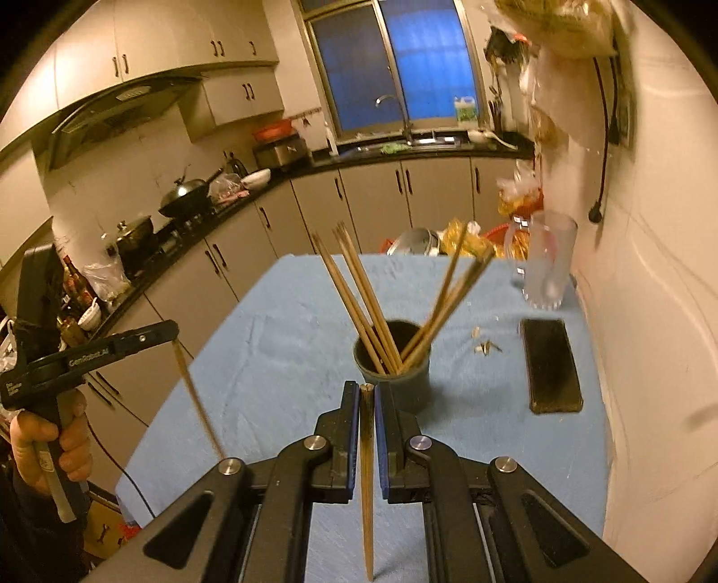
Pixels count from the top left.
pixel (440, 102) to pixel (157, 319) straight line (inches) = 83.7
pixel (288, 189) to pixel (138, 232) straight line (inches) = 38.1
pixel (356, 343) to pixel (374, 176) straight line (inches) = 53.7
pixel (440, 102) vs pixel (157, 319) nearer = pixel (157, 319)
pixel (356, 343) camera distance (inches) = 11.9
